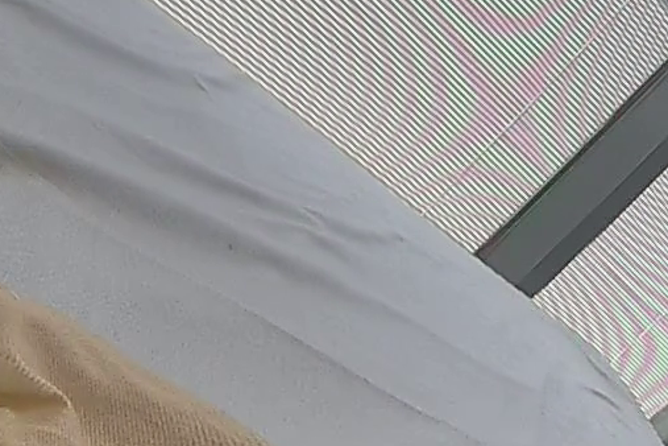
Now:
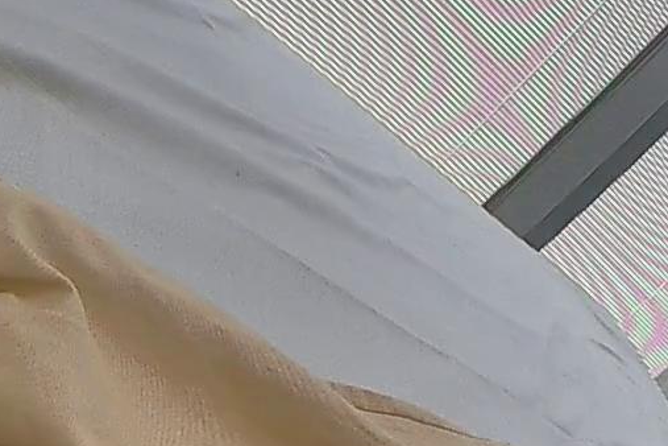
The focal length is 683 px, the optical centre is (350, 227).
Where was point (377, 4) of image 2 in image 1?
[370, 51]
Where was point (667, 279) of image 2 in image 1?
[663, 312]
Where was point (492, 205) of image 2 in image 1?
[485, 251]
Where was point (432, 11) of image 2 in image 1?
[425, 57]
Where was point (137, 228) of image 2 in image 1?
[129, 311]
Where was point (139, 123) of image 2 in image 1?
[130, 197]
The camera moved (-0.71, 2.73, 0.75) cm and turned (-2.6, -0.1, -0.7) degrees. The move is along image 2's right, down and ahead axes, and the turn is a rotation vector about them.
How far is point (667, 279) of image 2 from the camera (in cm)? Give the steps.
In image 1: (663, 312)
Lens distortion: too large to triangulate
Depth by eye ≈ 164.0 cm
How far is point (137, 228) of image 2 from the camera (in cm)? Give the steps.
In image 1: (129, 311)
Lens distortion: too large to triangulate
Depth by eye ≈ 36.2 cm
